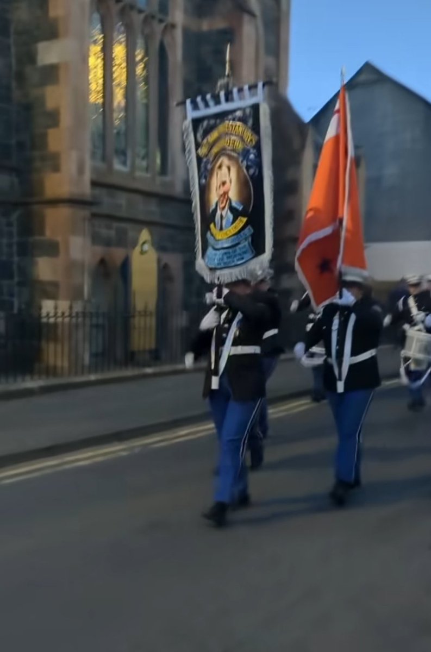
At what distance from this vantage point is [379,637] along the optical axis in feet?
13.9

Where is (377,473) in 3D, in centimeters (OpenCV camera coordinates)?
(142, 130, 779)

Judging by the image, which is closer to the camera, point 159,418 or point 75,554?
point 75,554

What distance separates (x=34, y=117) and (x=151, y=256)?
3.41m

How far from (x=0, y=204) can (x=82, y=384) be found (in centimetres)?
379

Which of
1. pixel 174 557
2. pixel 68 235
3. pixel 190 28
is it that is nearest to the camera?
pixel 174 557

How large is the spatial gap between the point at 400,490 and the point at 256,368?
191 cm

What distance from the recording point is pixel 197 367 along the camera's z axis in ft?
51.0

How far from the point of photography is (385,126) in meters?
30.5

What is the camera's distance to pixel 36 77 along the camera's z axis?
15.1 m

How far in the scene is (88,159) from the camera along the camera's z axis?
1499 centimetres

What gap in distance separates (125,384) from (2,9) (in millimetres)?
6846

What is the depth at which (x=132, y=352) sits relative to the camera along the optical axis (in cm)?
1606

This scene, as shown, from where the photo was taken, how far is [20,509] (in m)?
6.65

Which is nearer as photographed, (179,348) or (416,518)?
(416,518)

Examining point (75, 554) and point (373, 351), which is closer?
point (75, 554)

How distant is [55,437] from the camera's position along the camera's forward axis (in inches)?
369

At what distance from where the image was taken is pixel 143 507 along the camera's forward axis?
261 inches

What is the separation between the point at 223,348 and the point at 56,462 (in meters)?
3.02

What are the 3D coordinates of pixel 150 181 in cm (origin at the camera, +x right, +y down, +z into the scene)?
(-126, -282, 1731)

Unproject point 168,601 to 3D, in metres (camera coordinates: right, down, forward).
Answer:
(-0.25, 1.46, 4.70)

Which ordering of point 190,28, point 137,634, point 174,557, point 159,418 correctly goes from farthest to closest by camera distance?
point 190,28 > point 159,418 > point 174,557 > point 137,634

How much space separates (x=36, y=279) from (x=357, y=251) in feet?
30.7
